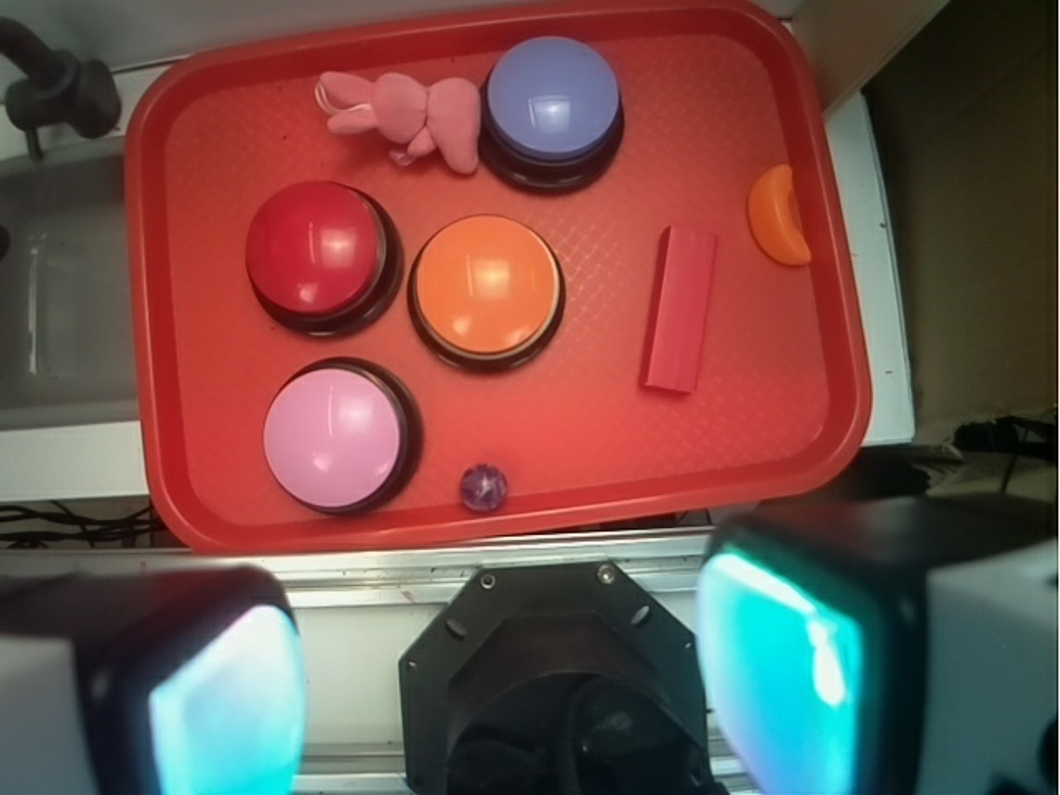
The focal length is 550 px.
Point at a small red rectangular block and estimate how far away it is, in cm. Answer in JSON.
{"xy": [683, 310], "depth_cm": 29.4}
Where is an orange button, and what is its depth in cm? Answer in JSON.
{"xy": [487, 289], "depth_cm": 28.1}
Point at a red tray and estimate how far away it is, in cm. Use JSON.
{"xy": [199, 184], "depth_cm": 31.6}
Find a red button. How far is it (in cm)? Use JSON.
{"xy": [320, 247], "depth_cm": 28.1}
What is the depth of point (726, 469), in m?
0.30
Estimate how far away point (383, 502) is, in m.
0.30
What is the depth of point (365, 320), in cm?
30.4
